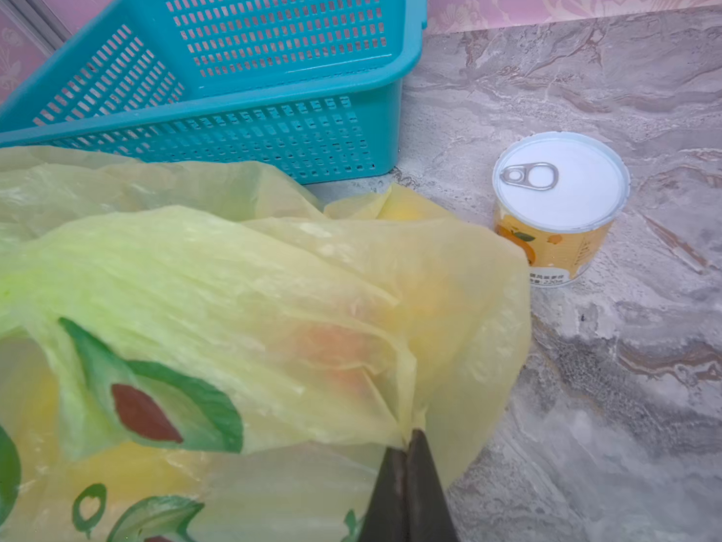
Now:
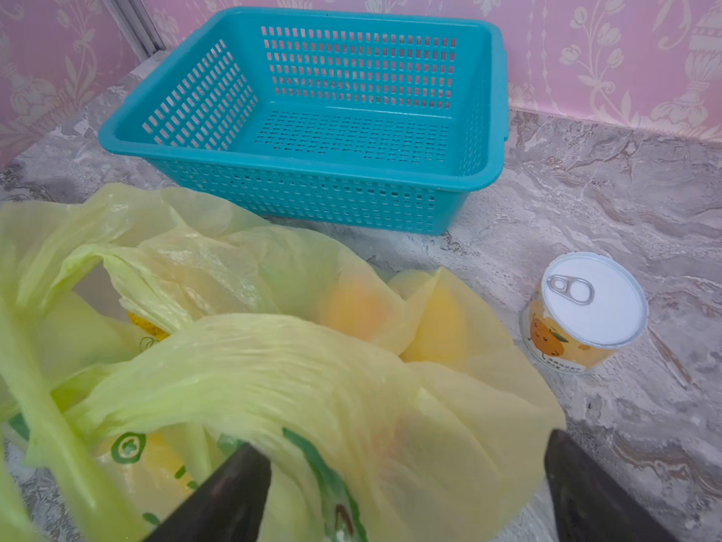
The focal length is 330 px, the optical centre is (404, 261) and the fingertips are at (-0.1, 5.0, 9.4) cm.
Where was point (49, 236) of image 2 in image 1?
out of view
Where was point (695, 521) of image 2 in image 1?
out of view
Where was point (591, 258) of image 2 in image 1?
[551, 139]
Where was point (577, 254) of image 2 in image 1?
[535, 141]
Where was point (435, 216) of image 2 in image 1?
[368, 142]
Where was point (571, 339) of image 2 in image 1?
[537, 233]
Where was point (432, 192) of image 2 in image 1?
[347, 102]
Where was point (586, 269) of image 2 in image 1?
[547, 151]
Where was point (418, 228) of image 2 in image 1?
[359, 169]
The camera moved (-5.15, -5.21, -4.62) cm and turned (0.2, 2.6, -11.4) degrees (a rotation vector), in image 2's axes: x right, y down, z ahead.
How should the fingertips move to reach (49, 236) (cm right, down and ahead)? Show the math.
Match in image 1: out of view, so can't triangulate
Estimated depth ≈ 17.2 cm
Right of the camera = (x - centre x) · depth / focal length = (49 - 404) · 17.2 / 330 = -18.5 cm
Down from the camera = (y - centre y) · depth / focal length = (236 - 261) · 17.2 / 330 = -1.3 cm
Offset = (right, down, depth) - fingertips = (-18.5, -1.3, 17.2) - (-0.1, 5.0, 9.4) = (-18.4, -6.3, 7.8) cm
Is that point where the fingertips would close? no
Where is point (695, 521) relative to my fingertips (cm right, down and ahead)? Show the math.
Match in image 1: out of view, so can't triangulate
Estimated depth ≈ 22.4 cm
Right of the camera ≈ 19.8 cm
Down from the camera ≈ 16.6 cm
Offset = (right, down, depth) - fingertips = (19.8, 16.6, 22.4) - (-0.1, 5.0, 9.4) = (19.9, 11.6, 13.0) cm
Is that point where the fingertips would close? no
